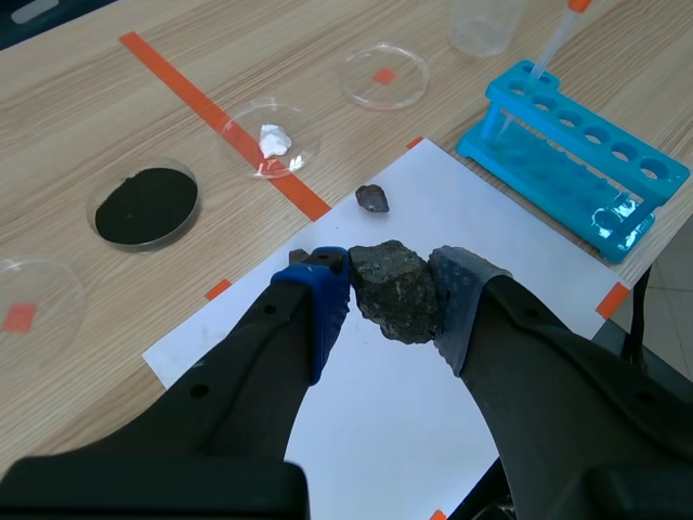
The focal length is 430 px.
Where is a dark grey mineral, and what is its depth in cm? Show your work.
Position in the image: (392, 288)
Endpoints: (357, 300), (435, 287)
Size in the image = sqrt((435 - 357)**2 + (300 - 287)**2) = 79 px
Physical size ~ 2.7 cm
Depth = focal length * physical size / size in the image = 430 * 2.7 / 79 = 14.7 cm
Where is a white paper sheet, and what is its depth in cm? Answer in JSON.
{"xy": [390, 402], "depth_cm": 27.9}
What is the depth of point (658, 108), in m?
0.42
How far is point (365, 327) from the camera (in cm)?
30.2
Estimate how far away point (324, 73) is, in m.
0.43
